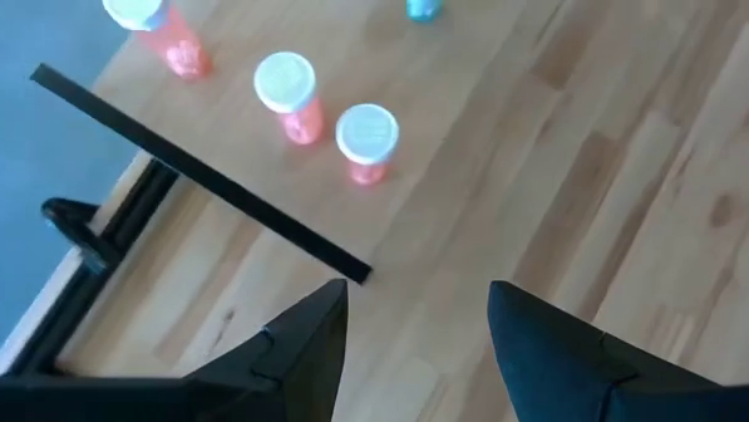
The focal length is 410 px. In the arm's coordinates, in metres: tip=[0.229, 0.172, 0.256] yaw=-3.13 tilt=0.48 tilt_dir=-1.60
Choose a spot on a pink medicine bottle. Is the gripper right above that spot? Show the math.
Pink medicine bottle: at (284, 79)
Going straight down, the gripper lands at: (395, 289)
Gap right in the image ~ -0.055 m
Gap up in the image ~ 0.095 m
Image right, in the arm's axes = (cos(yaw), sin(yaw)) = (cos(-3.13), sin(-3.13)) = (-1.000, -0.012)
Image up, in the arm's axes = (-sin(yaw), cos(yaw)) = (0.012, -1.000)
Move = gap right * image right + gap up * image up = -0.055 * (-1.000, -0.012) + 0.095 * (0.012, -1.000) = (0.056, -0.094) m
Goal = tip + move = (0.229, 0.172) + (0.056, -0.094) = (0.285, 0.078) m
Distance to move = sqrt(0.056**2 + (-0.094)**2) = 0.109 m
Lined up (within 0.02 m)? 0.109 >= 0.02, so no
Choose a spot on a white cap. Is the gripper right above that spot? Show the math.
White cap: at (368, 131)
Going straight down, the gripper lands at: (395, 289)
Gap right in the image ~ -0.018 m
Gap up in the image ~ 0.071 m
Image right, in the arm's axes = (cos(yaw), sin(yaw)) = (cos(-3.13), sin(-3.13)) = (-1.000, -0.012)
Image up, in the arm's axes = (-sin(yaw), cos(yaw)) = (0.012, -1.000)
Move = gap right * image right + gap up * image up = -0.018 * (-1.000, -0.012) + 0.071 * (0.012, -1.000) = (0.019, -0.071) m
Goal = tip + move = (0.229, 0.172) + (0.019, -0.071) = (0.248, 0.101) m
Distance to move = sqrt(0.019**2 + (-0.071)**2) = 0.073 m
Lined up (within 0.02 m)? 0.073 >= 0.02, so no
